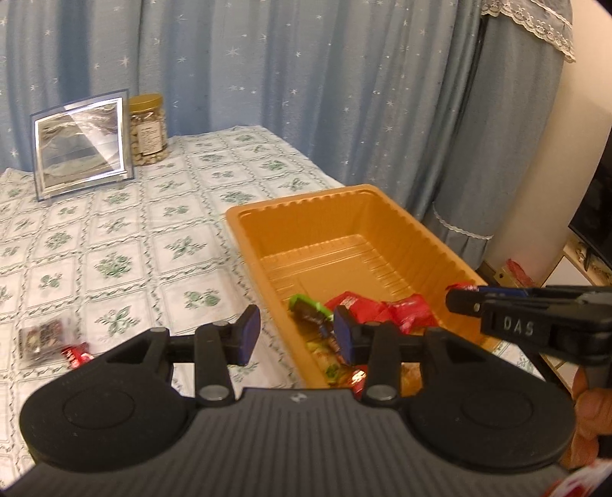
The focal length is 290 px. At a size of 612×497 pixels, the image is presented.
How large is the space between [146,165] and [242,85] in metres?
0.351

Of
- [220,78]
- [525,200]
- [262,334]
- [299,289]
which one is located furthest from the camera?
[525,200]

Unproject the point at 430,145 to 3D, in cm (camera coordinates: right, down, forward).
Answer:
(60.5, -44.3, 115.2)

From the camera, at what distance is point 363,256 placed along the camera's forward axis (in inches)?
14.52

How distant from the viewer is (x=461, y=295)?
0.601 ft

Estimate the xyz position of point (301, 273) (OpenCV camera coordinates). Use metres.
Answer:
(0.004, 0.037, 0.337)

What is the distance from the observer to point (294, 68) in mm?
767

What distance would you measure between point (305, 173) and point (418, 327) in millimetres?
352

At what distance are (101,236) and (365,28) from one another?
2.861 feet

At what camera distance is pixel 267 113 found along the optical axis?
2.632 ft

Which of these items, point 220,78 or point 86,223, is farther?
point 220,78

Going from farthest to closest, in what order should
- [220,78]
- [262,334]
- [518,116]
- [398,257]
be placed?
[518,116]
[220,78]
[398,257]
[262,334]

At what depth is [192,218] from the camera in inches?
15.37

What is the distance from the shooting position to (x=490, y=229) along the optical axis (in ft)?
3.742

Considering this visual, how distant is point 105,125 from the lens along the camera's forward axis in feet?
1.305

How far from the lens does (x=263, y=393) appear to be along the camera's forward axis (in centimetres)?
6.0

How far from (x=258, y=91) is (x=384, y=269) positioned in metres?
0.608

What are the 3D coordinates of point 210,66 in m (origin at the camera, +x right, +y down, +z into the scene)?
(-0.229, -0.461, 0.621)

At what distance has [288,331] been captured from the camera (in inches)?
8.00

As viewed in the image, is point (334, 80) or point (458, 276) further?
point (334, 80)

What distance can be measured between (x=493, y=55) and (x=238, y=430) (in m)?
1.270

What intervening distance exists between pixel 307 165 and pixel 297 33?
49.8 centimetres

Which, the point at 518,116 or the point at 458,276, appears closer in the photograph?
the point at 458,276
